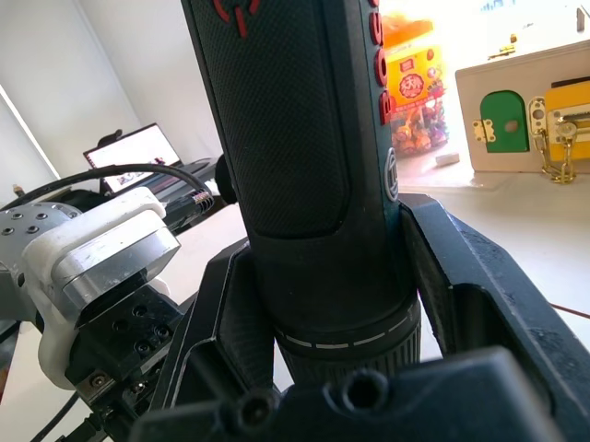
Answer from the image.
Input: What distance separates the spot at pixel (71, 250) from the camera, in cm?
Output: about 11.2 cm
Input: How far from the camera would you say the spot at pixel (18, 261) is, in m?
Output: about 0.120 m
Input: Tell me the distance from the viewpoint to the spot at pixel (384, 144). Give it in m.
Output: about 0.069 m
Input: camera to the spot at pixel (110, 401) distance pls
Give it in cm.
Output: about 14.7 cm
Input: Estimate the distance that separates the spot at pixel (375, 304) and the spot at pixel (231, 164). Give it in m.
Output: about 0.041 m
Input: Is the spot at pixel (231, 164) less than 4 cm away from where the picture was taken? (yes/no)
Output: no
